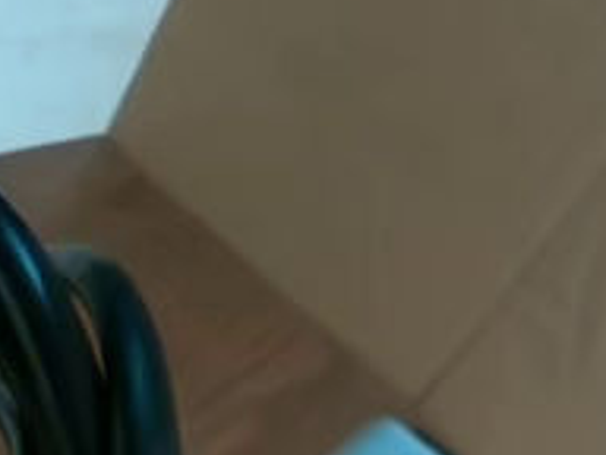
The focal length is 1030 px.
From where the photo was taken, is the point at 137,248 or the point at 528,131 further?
the point at 137,248

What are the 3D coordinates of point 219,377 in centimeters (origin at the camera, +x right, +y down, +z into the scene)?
(-7.1, 12.1, 84.5)

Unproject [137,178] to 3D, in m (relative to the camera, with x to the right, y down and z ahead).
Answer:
(-0.169, -0.049, 1.030)

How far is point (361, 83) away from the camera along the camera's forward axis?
0.918 meters

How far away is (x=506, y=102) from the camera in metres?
0.865

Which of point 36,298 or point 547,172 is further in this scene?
point 547,172

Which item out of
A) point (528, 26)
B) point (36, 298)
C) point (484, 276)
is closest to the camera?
point (36, 298)

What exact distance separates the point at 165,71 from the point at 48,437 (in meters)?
0.951

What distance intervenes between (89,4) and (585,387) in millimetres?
524

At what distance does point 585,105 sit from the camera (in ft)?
2.752

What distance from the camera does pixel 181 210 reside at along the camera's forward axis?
3.363 feet

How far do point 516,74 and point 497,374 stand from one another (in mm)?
255

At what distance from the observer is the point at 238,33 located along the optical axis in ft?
3.162

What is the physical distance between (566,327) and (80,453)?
33.04 inches

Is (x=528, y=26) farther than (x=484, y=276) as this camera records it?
No

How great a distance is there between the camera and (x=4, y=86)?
2.845ft

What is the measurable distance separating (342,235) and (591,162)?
0.224m

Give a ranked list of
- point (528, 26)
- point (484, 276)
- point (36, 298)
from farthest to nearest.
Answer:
point (484, 276) → point (528, 26) → point (36, 298)

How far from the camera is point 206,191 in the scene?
3.332 feet

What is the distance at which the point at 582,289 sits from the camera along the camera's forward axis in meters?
0.874

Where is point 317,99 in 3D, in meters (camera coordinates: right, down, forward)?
(0.009, -0.115, 0.940)

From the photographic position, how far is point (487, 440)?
36.97 inches

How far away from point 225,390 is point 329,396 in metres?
0.110
